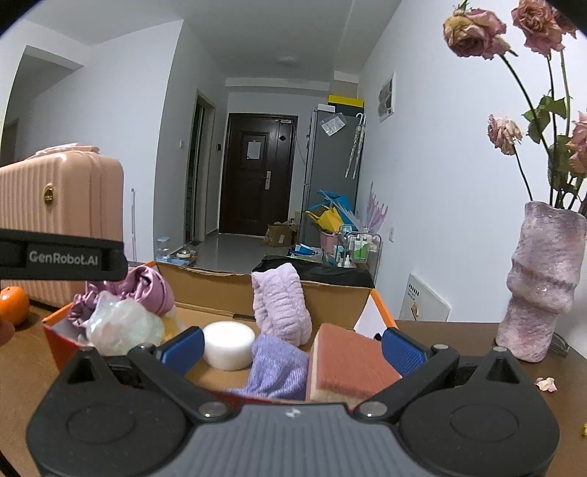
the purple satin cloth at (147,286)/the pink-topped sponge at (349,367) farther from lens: purple satin cloth
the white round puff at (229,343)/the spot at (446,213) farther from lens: spot at (446,213)
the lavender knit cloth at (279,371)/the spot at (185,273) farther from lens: spot at (185,273)
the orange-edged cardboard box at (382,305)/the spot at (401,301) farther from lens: spot at (401,301)
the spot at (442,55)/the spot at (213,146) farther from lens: spot at (213,146)
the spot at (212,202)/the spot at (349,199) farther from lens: spot at (212,202)
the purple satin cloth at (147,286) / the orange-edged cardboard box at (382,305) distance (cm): 25.9
